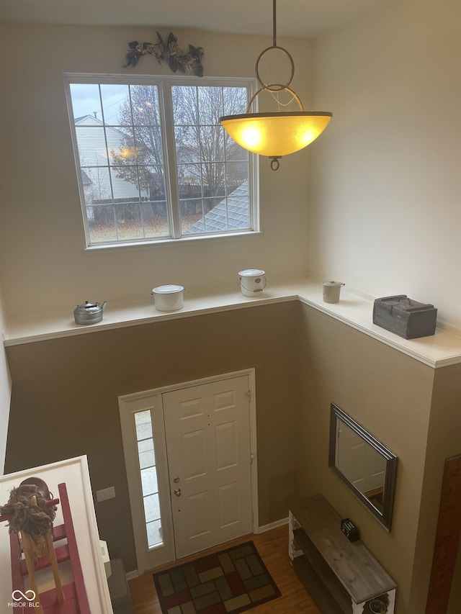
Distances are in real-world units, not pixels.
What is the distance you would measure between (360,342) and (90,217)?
8.19 feet

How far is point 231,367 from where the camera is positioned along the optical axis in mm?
4125

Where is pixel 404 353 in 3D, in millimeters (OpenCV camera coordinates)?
(1146, 304, 2955)

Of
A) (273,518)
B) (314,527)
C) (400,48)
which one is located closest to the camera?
(400,48)

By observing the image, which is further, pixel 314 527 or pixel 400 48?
pixel 314 527

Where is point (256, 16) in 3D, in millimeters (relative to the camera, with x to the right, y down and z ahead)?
(202, -2238, 3451)

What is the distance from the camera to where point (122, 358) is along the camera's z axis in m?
3.71

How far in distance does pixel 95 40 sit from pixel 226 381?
9.91ft

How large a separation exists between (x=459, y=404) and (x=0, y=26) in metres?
4.14

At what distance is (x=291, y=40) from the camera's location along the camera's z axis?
4.04 m

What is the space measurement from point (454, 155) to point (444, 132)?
18cm

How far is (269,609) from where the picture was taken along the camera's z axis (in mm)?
3883

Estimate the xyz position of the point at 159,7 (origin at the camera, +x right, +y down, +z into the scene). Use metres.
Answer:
(-0.50, -2.13, 3.19)

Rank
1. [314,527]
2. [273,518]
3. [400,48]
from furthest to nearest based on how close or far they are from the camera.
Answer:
1. [273,518]
2. [314,527]
3. [400,48]

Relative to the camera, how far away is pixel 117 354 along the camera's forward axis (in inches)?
145

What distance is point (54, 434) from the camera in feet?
11.9

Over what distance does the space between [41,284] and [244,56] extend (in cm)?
265

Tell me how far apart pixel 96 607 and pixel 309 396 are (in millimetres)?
2965

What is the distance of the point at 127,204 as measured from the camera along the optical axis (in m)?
4.01

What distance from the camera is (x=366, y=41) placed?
3463 mm

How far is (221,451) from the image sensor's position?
4324mm

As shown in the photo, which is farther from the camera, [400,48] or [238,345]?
[238,345]

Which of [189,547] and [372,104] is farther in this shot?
[189,547]
